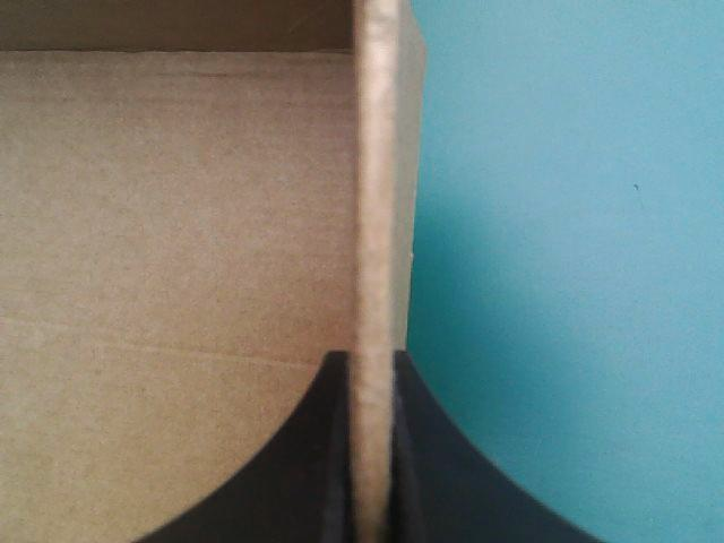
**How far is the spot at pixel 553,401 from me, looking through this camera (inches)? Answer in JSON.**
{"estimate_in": 10.1}

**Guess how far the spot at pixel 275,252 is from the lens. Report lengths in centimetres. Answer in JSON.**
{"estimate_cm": 17.4}

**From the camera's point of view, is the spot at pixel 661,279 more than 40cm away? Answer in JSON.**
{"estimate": false}

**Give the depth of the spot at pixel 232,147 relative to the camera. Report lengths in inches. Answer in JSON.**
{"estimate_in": 6.8}

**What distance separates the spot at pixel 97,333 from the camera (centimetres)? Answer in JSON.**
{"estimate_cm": 18.8}

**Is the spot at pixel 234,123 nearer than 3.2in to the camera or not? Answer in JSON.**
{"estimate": false}

